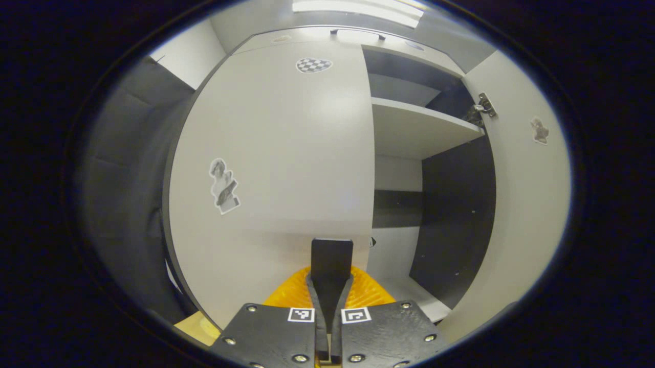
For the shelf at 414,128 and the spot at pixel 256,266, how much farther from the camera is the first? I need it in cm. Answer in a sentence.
The difference in camera distance, the shelf at 414,128 minus the spot at pixel 256,266, is 9.6 cm.
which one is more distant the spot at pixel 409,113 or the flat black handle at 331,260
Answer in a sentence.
When the spot at pixel 409,113 and the flat black handle at 331,260 are compared by camera distance, the farther is the spot at pixel 409,113.
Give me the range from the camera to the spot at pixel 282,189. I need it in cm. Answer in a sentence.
The z-distance from the camera to the spot at pixel 282,189 is 15.4 cm.
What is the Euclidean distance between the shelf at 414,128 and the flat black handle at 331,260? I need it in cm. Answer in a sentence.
distance from the shelf at 414,128 to the flat black handle at 331,260 is roughly 27.2 cm
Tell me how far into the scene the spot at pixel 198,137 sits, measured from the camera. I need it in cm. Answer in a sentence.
The estimated depth of the spot at pixel 198,137 from the camera is 15.8 cm.
